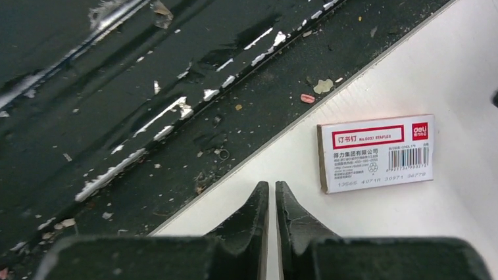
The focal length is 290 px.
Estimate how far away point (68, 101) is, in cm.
14.9
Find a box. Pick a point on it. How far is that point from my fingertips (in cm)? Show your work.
Where the fingertips would meet: at (271, 186), depth ≈ 15.0 cm
Box: at (375, 151), depth ≈ 16.3 cm
Ahead = object depth − fingertip depth = 16.3 − 15.0 = 1.3 cm
Right of the fingertips ≈ 6.0 cm
Down from the fingertips ≈ -1.8 cm
Total distance = √(ahead² + right² + down²) = √(1.3² + 6.0² + (-1.8)²) = 6.4 cm
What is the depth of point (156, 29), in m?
0.150
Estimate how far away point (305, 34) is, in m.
0.176
